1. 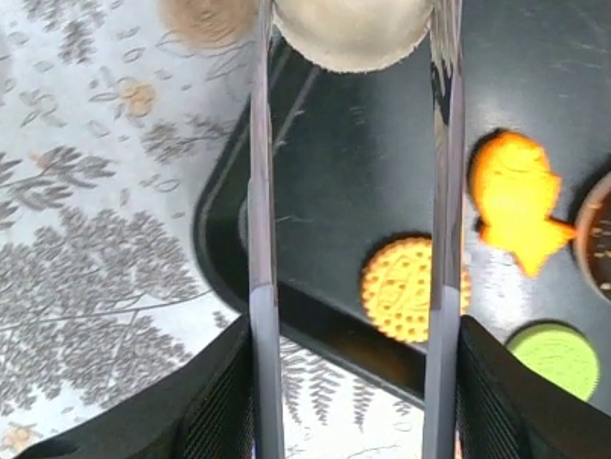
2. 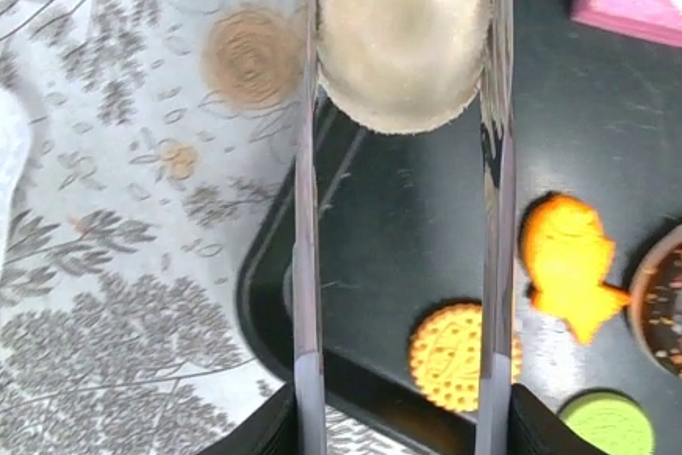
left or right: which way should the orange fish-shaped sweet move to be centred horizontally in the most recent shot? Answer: left
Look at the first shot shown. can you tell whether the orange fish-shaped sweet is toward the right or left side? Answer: right
